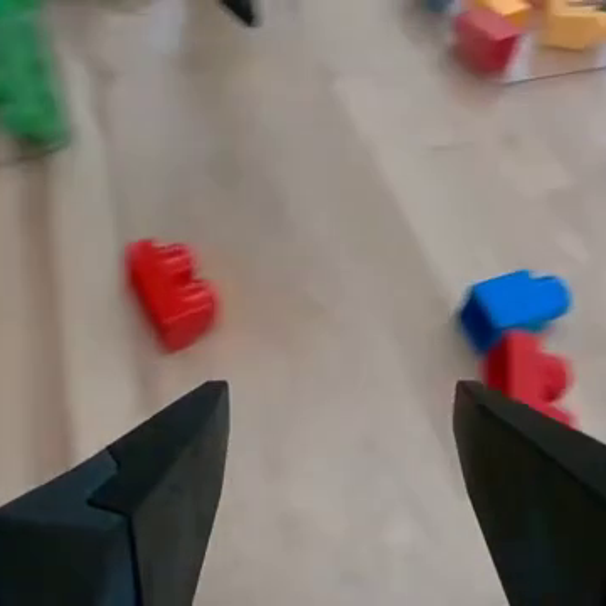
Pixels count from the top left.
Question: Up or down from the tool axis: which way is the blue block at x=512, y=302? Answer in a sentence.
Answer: You'd move down.

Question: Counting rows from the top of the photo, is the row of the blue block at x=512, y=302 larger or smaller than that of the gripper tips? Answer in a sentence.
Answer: The row number is smaller for the blue block at x=512, y=302.

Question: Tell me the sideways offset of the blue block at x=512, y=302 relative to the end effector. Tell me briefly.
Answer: Roughly 0.114 metres right.

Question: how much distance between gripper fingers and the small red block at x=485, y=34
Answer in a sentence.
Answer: The gap is 0.447 metres.

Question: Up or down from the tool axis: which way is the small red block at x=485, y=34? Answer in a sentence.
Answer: Move up.

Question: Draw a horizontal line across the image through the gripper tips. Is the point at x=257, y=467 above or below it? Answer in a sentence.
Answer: In the image, the point at x=257, y=467 is below the gripper tips.

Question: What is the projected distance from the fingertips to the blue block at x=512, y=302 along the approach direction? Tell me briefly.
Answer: Approx. 0.193 metres.

